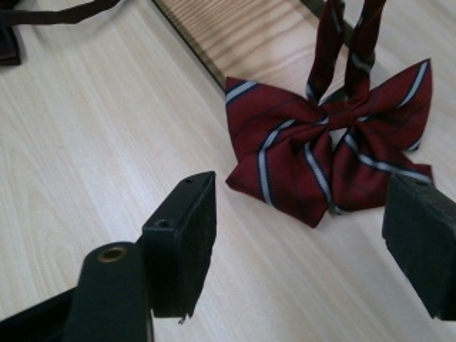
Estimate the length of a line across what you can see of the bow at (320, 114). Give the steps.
True size ≈ 12.8 cm
Edges: (227, 114), (428, 114)
Apparent size = 428 - 227 = 201 px
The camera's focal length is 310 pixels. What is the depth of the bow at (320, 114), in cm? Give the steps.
Distance from the camera = focal length · true size / apparent size = 310 · 12.8 / 201 = 19.7 cm
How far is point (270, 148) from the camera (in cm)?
18.5
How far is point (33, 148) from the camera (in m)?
0.24
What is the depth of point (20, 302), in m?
0.21
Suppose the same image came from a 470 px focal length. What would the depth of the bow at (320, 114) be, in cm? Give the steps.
Distance from the camera = focal length · true size / apparent size = 470 · 12.8 / 201 = 29.9 cm
